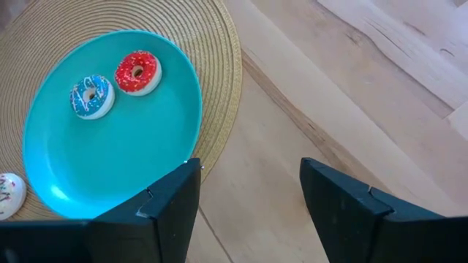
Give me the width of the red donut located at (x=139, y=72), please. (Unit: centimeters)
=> Looks like 4.8 cm.
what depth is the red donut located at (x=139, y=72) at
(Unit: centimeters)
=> 24.8 cm.
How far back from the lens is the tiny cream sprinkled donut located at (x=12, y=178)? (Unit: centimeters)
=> Looks like 25.2 cm.
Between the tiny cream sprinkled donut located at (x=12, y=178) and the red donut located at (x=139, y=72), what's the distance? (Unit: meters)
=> Close to 0.177 m.
